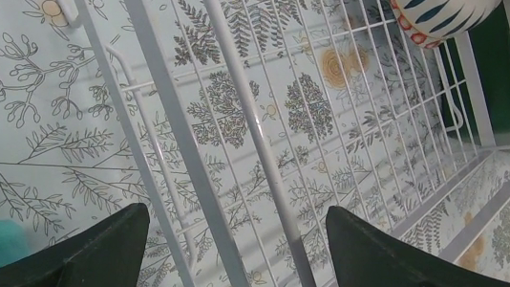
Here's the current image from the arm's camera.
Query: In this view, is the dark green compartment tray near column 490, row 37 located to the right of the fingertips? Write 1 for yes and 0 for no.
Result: 1
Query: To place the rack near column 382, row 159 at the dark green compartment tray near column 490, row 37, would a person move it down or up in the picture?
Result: up
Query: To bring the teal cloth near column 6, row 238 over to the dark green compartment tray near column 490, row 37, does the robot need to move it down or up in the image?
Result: up
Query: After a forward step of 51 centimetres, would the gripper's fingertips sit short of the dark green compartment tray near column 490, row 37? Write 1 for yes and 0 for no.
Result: 0
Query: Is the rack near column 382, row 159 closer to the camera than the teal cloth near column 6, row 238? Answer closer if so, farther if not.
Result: farther
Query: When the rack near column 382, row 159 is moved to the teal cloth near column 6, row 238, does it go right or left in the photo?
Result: left
